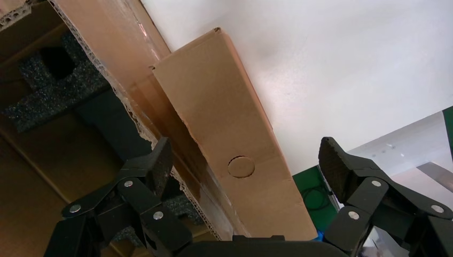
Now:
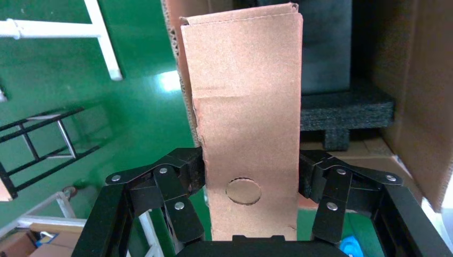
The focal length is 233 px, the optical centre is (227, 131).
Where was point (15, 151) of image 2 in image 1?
out of view
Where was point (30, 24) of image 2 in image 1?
out of view
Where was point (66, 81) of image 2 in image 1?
out of view
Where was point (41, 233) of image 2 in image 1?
out of view
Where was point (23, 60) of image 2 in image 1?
out of view
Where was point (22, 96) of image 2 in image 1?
out of view
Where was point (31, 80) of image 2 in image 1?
out of view
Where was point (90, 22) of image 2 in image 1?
out of view
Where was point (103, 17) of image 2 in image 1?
out of view
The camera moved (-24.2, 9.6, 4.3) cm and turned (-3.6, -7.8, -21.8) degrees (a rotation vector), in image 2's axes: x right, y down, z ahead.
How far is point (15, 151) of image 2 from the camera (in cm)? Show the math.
In image 1: out of view, so can't triangulate
Depth ≈ 180.4 cm
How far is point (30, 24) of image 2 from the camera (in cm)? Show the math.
In image 1: out of view, so can't triangulate
Depth ≈ 86.7 cm
